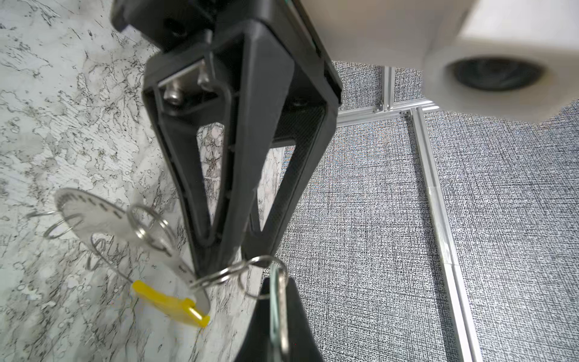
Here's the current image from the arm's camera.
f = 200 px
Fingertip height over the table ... 268 millimeters.
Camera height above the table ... 310 millimeters.
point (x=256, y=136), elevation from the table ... 276 millimeters.
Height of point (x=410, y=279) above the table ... 386 millimeters.
